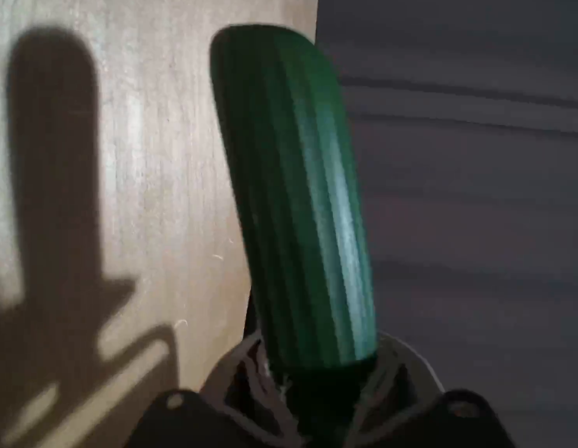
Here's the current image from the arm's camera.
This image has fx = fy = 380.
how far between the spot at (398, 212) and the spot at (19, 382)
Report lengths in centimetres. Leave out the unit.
98.8
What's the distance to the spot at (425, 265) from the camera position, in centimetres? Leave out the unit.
103.7
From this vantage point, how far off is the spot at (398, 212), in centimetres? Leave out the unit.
100.8
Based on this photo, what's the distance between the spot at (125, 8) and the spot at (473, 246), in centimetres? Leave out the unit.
104.3
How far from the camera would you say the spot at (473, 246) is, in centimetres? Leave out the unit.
98.7
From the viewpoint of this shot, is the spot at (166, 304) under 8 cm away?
nope
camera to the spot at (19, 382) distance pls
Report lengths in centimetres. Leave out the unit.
9.2
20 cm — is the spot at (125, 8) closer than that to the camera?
yep
